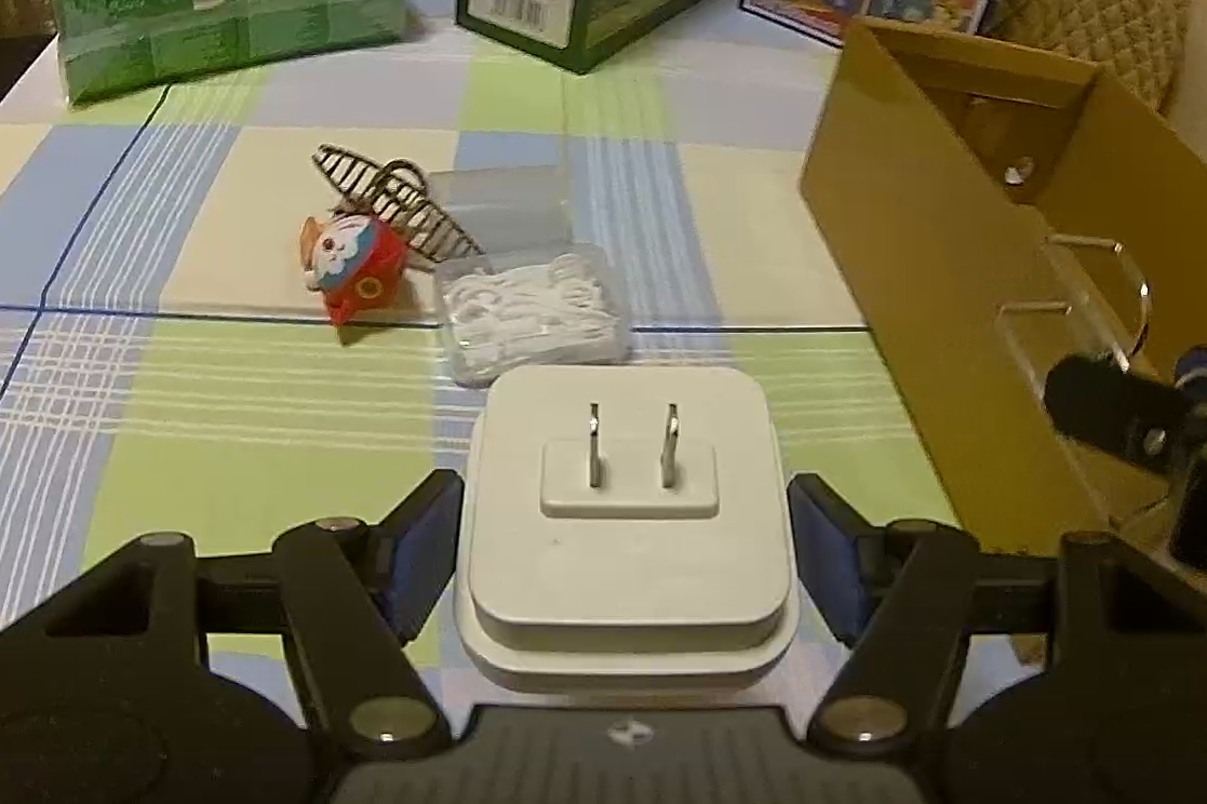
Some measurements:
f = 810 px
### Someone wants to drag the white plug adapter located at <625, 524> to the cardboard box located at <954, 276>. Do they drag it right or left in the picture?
right

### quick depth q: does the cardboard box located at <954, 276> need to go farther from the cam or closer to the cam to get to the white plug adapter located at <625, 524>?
closer

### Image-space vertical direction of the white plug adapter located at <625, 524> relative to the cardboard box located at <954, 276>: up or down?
down

